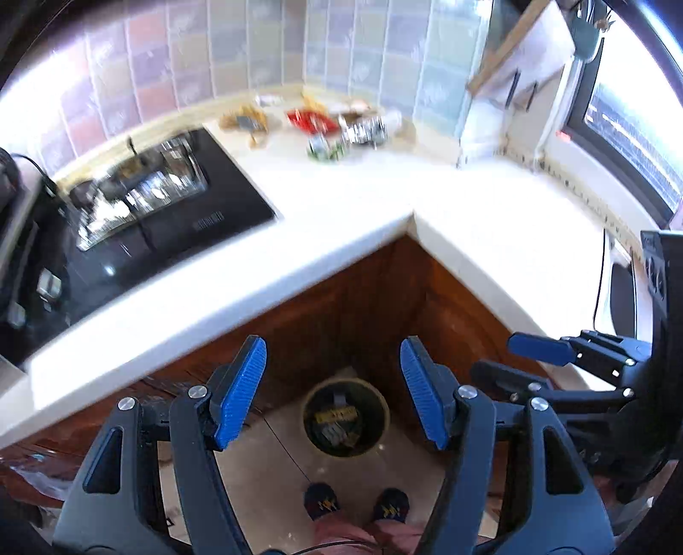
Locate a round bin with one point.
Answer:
(346, 416)

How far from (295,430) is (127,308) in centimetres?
89.8

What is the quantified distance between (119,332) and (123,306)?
3.3cm

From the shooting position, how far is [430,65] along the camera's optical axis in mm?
372

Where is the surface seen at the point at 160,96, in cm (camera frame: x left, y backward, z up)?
(47.9, -45.8, 48.9)

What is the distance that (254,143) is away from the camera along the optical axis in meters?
0.455

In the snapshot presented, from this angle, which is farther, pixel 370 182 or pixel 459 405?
pixel 370 182

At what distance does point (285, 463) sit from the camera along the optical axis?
82.9 cm

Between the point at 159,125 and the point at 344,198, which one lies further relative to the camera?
the point at 159,125

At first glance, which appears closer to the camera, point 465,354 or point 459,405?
point 459,405

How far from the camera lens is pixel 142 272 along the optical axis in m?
0.258

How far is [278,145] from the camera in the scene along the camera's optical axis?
1.476 ft

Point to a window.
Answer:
(632,128)

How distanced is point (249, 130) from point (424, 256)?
1.493 feet

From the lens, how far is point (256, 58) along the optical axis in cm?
53.4

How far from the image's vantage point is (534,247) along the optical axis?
0.319 m

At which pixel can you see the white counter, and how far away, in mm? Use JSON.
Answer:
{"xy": [470, 201], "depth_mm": 378}

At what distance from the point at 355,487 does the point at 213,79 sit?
4.898 ft

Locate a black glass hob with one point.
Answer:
(141, 214)

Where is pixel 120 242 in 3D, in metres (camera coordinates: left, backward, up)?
(0.313, -0.280, 0.049)

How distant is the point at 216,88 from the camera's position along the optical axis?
0.543 m
